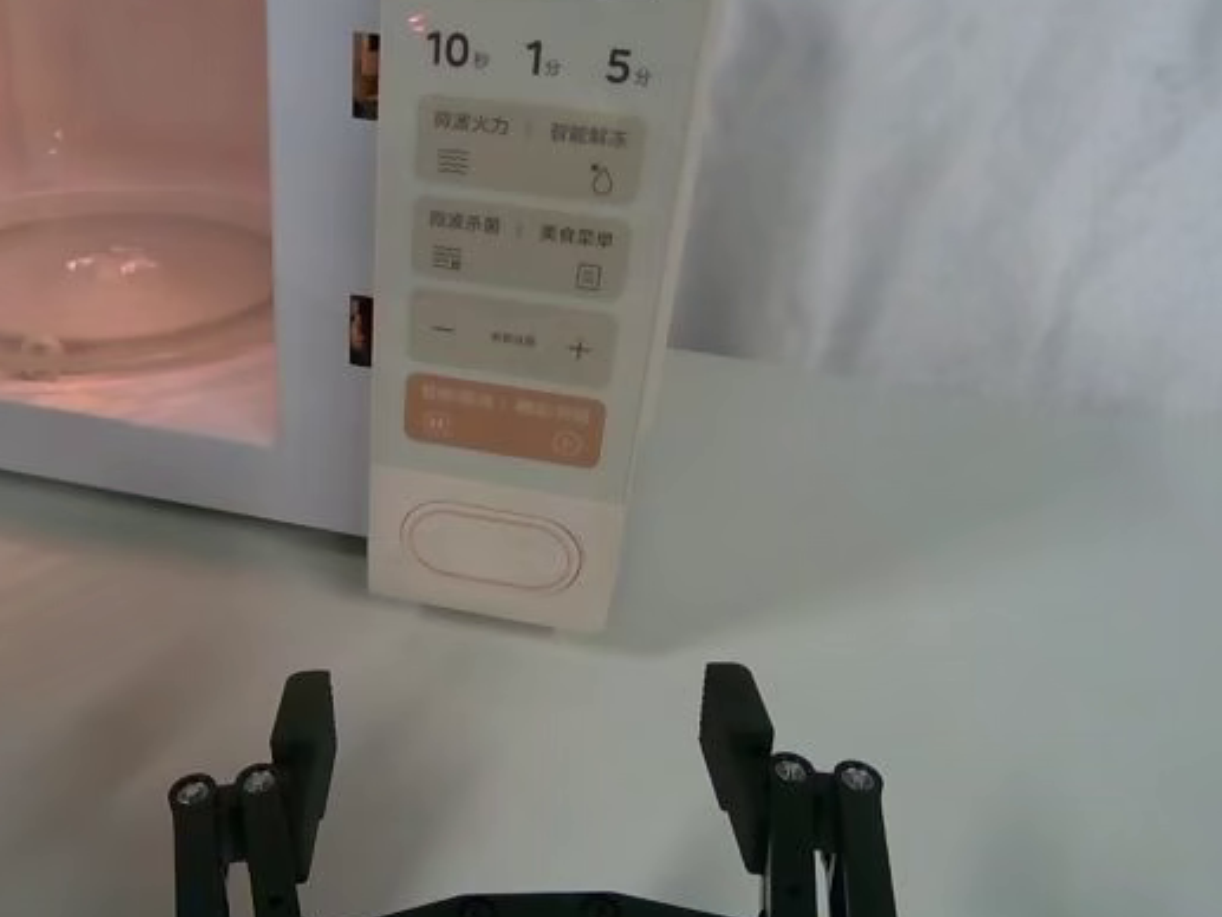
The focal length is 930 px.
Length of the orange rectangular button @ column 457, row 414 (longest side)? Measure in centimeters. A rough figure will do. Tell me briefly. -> Probably 6 cm.
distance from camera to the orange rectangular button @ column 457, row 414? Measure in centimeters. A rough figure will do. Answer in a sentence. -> It's 28 cm away.
